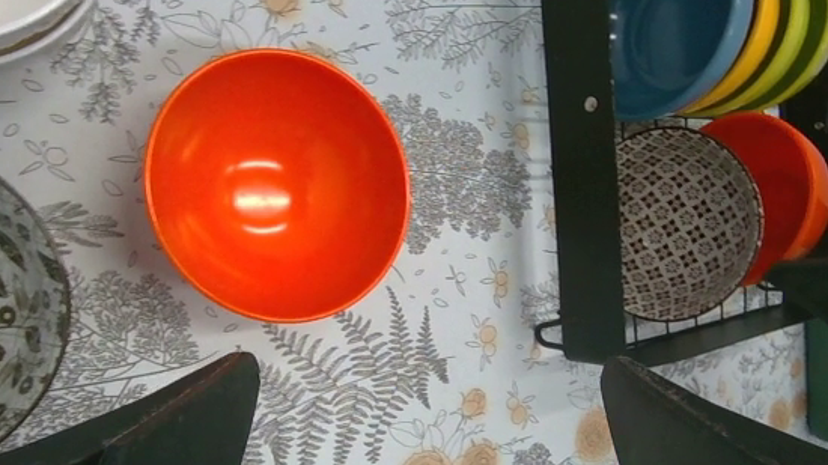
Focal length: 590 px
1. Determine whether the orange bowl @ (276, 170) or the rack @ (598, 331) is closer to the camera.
the orange bowl
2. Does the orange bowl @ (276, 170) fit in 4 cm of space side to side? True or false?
false
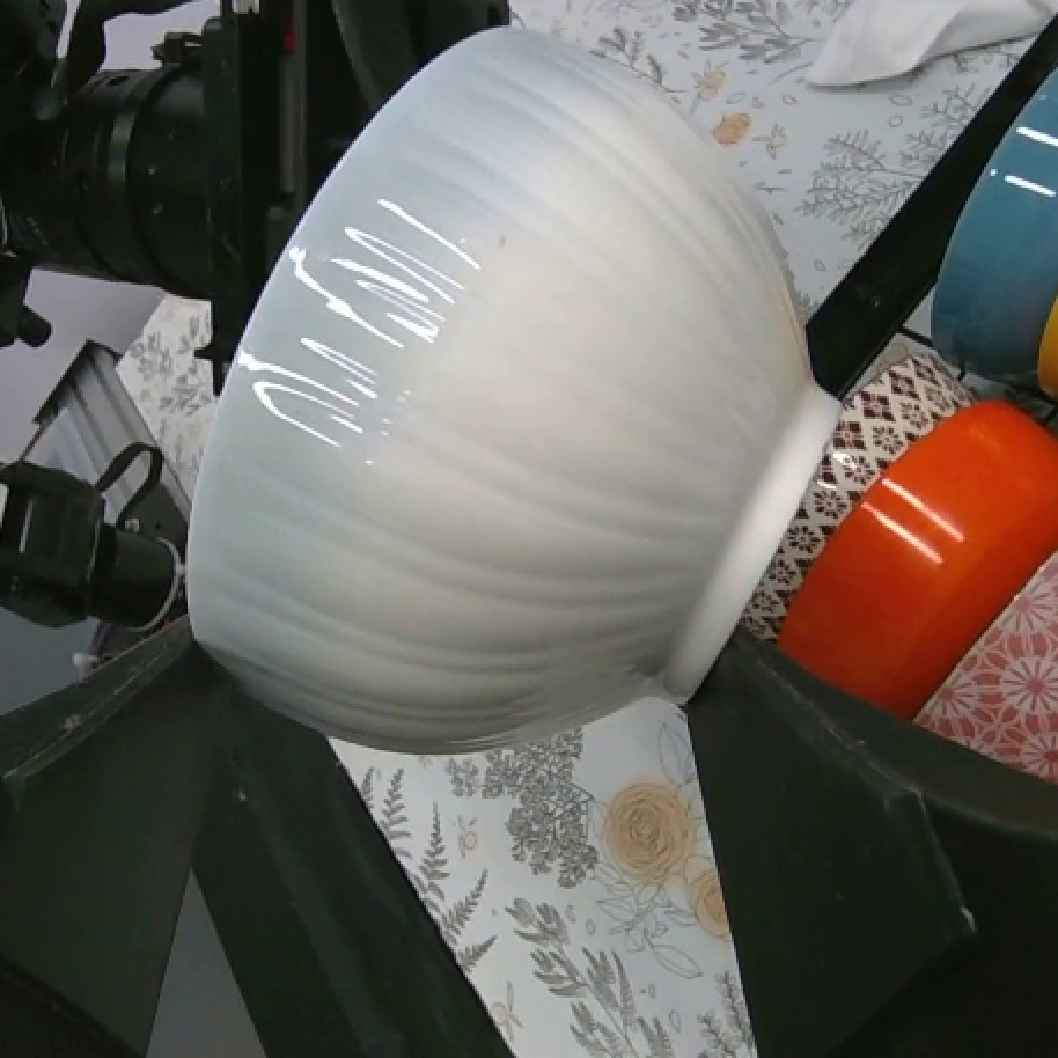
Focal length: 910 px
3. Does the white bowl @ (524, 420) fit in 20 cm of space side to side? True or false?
true
